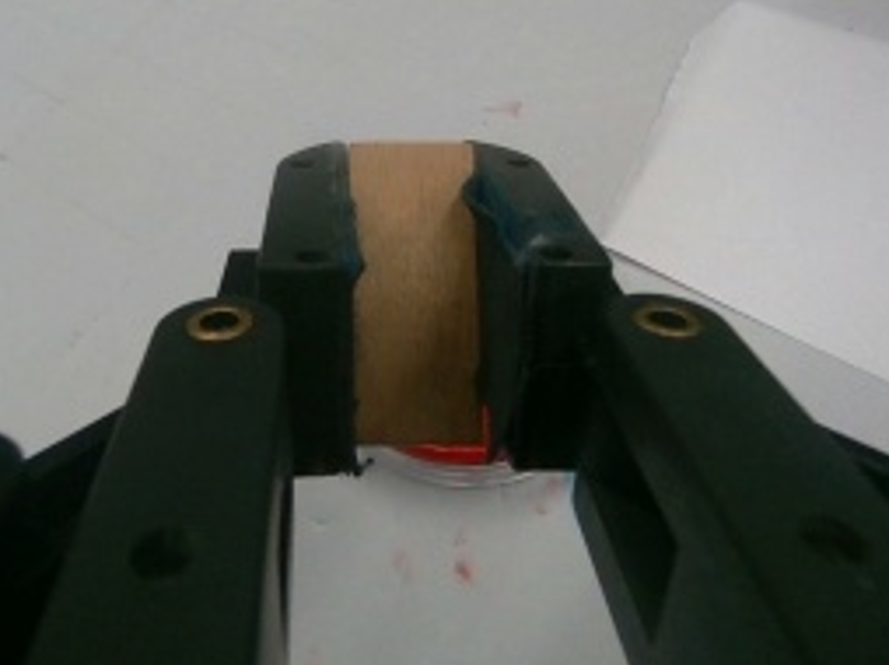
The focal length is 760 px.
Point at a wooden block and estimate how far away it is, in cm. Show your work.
Position in the image: (418, 285)
Edges: (410, 143), (419, 444)
Span in the image = √((419 − 410)² + (444 − 143)²) = 301 px
Physical span ≈ 4.0 cm
Distance from the camera = focal length × physical span / span in the image = 760 × 4.0 / 301 = 10.1 cm
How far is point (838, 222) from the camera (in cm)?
20.7
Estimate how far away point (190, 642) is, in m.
0.045
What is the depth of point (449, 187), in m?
0.099
